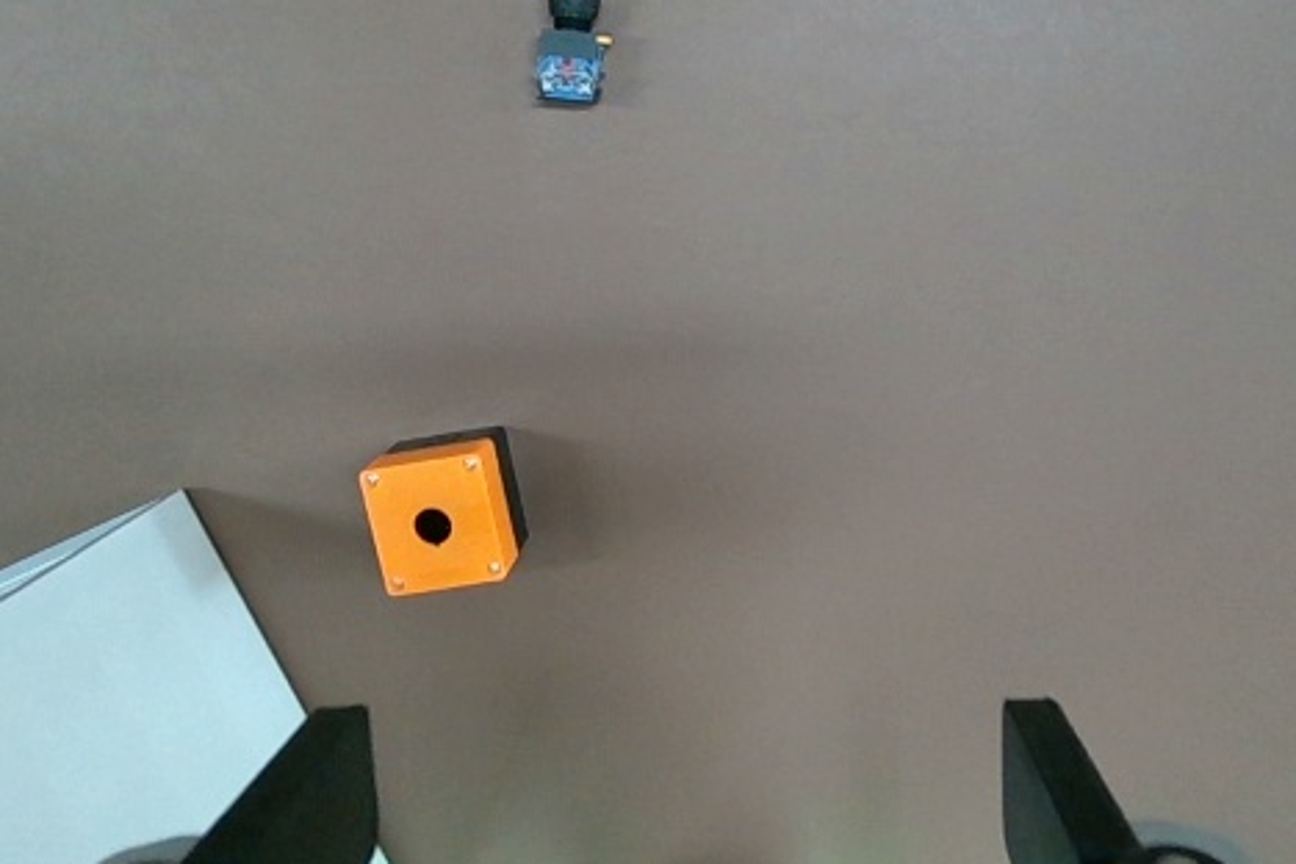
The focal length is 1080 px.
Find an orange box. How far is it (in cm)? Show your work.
Pixel: (441, 494)
Edge pixels: (431, 439), (456, 584)
Apparent span = sqrt((456 - 431)^2 + (584 - 439)^2) = 147 px
Physical span: about 8.6 cm
Depth = focal length * physical span / apparent span = 1080 * 8.6 / 147 = 63.2 cm
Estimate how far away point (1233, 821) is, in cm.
71.7
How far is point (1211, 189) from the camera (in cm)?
64.1
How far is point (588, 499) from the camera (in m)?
0.68
